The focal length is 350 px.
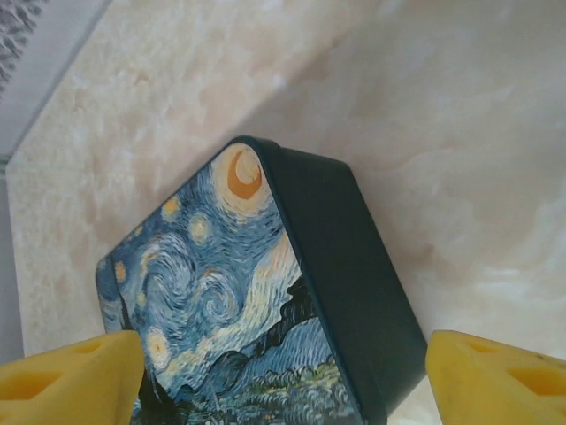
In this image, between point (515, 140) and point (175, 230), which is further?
point (175, 230)

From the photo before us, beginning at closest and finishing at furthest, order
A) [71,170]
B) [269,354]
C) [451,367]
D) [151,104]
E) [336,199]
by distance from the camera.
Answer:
[451,367]
[269,354]
[336,199]
[151,104]
[71,170]

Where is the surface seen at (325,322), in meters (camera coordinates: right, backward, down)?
(0.015, -0.119, 0.036)

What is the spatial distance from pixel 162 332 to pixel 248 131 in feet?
0.469

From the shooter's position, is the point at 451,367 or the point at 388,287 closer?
the point at 451,367

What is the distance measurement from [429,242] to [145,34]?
32.5cm

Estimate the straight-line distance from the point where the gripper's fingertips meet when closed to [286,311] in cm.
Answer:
3.7

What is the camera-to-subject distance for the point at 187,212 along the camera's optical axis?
16.8 centimetres

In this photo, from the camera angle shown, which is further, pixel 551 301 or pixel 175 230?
pixel 175 230

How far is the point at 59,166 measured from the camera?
48.4 cm

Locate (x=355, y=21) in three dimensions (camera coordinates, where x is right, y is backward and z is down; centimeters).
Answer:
(4.0, -19.4, -10.9)

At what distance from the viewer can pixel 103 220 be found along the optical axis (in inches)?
15.69

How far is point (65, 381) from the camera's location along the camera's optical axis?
6.6 cm

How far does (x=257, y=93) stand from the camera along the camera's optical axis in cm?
24.1

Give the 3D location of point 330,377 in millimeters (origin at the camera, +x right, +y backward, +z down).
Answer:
(16, -118, 55)

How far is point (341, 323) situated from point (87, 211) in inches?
15.79

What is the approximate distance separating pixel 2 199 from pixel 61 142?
340 mm

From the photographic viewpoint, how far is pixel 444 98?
0.539 ft

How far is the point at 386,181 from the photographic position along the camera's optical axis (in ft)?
0.602

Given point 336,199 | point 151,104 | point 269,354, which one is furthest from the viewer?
point 151,104

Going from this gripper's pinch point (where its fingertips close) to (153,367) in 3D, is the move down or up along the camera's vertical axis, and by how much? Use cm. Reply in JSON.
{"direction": "down", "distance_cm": 4.8}

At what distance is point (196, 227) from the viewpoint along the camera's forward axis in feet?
0.535

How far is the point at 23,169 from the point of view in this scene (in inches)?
23.53

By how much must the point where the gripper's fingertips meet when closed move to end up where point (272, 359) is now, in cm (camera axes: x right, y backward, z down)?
(-0.5, -4.2, 2.0)

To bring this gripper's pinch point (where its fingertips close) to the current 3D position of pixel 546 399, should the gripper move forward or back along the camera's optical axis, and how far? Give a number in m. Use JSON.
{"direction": "back", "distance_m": 0.034}

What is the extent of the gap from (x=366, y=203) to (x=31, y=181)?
1.968 ft

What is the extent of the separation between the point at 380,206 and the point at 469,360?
0.387ft
